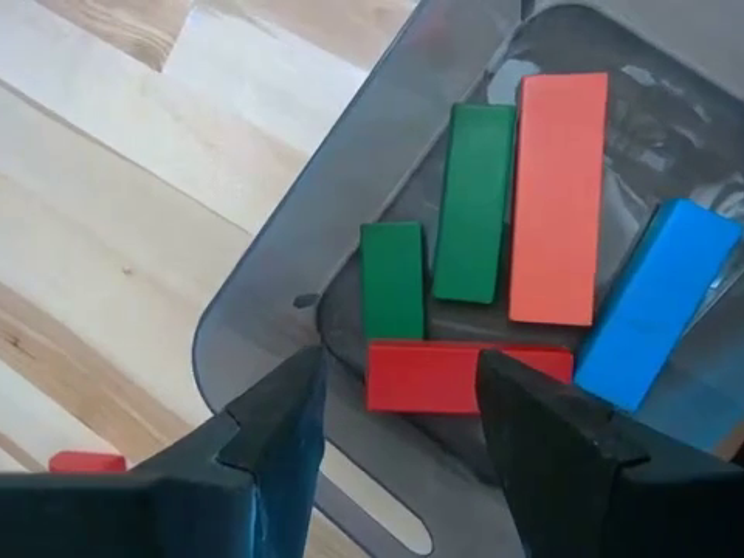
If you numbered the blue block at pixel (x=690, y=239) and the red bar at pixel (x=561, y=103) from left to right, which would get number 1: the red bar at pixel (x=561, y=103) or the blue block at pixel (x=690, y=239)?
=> the red bar
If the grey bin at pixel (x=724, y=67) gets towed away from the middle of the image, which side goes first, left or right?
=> right
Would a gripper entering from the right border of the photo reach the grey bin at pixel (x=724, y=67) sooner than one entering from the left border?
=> yes
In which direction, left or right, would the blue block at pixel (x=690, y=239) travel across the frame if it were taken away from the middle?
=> right
